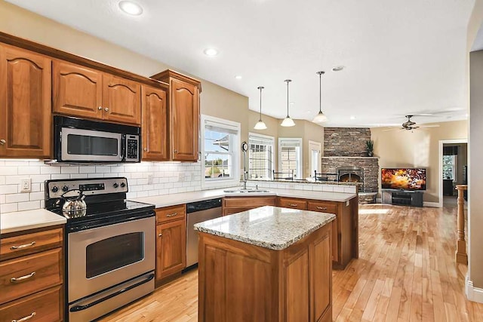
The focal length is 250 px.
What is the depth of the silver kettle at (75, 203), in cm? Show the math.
Endpoints: (73, 189), (73, 218)
Actual size ≈ 25.9 cm
Apparent size = 218 - 189 = 29 px
Depth = focal length × actual size / apparent size = 250 × 25.9 / 29 = 223.3 cm
